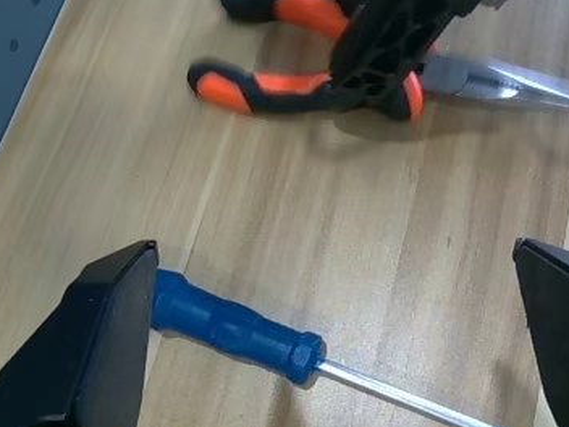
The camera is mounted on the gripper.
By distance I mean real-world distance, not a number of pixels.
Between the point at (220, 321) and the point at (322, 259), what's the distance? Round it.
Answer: Around 2 in.
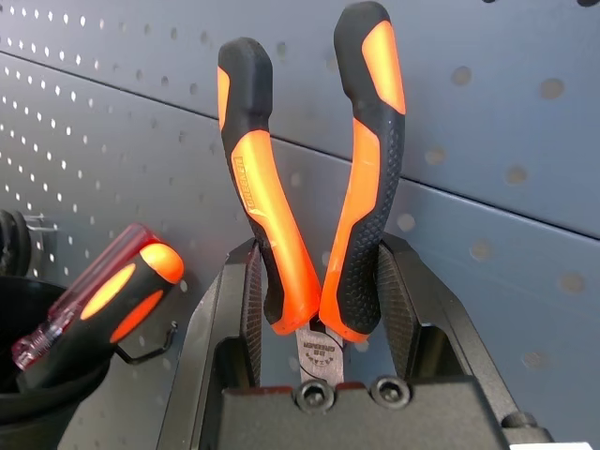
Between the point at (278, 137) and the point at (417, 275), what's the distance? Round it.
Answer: Around 4 in.
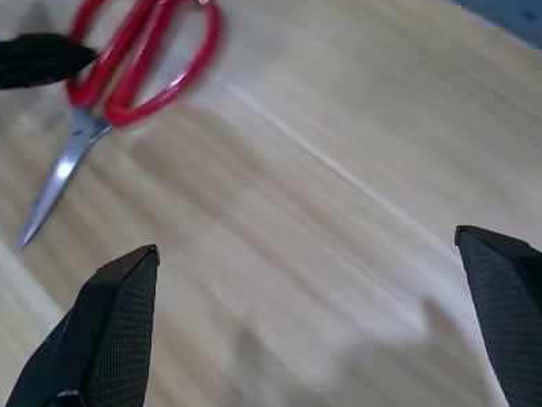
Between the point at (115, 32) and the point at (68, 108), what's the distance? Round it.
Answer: Around 2 in.
